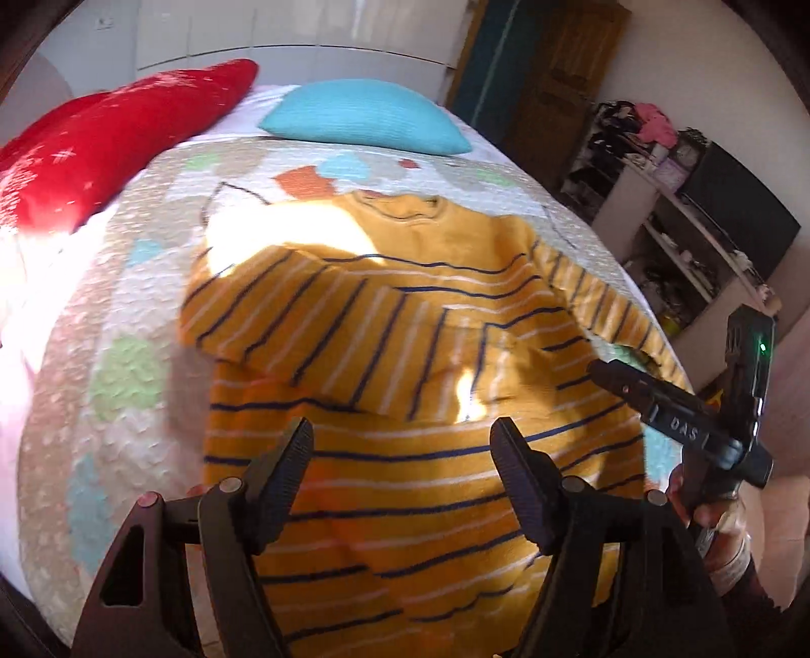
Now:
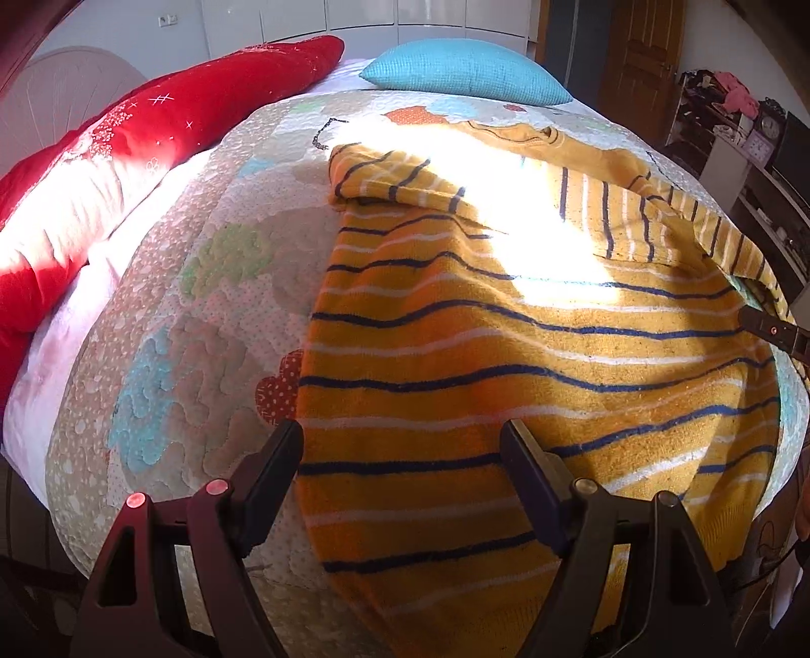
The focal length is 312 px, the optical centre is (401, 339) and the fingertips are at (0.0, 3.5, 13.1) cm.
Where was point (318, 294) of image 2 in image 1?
[206, 436]
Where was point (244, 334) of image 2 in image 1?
[155, 466]
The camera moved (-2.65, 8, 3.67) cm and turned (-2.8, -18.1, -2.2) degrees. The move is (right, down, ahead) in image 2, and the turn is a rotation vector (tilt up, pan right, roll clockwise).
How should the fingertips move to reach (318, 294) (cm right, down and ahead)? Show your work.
Same point in image 1: (206, 436)
Lens distortion: too large to triangulate
Depth ≈ 18.1 cm
Right of the camera ≈ -5.0 cm
Down from the camera ≈ -2.6 cm
Offset = (right, down, depth) − fingertips = (-5.0, -2.6, 18.1) − (0.0, 3.5, 13.1) = (-5.0, -6.1, 5.0) cm
Would closing now pinch that exact spot? no
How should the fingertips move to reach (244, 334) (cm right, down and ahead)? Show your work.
Same point in image 1: (155, 466)
Lens distortion: too large to triangulate
Depth ≈ 17.2 cm
Right of the camera ≈ -9.5 cm
Down from the camera ≈ -0.3 cm
Offset = (right, down, depth) − fingertips = (-9.5, -0.3, 17.2) − (0.0, 3.5, 13.1) = (-9.5, -3.8, 4.1) cm
Would closing now pinch that exact spot? no
